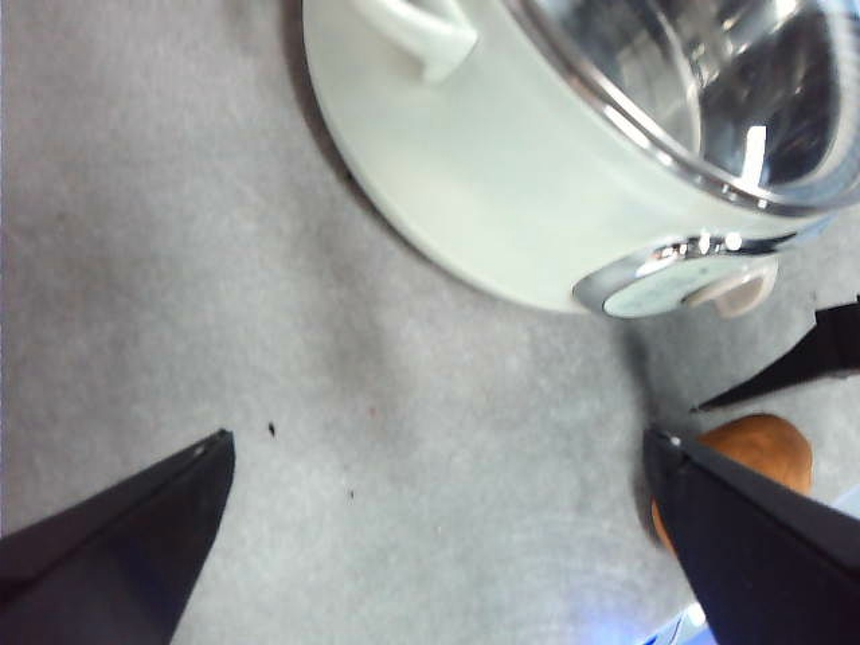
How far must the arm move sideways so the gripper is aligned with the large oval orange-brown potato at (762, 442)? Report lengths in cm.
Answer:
right by 16.9
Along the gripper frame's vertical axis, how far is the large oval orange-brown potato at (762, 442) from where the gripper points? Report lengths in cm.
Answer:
down by 10.0
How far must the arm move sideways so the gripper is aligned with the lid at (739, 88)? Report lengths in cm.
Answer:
right by 16.1
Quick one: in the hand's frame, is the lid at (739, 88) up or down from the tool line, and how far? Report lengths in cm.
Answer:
up by 7.5
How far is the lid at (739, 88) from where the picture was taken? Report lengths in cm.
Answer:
33.0
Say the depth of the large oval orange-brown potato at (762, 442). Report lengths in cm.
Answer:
32.2
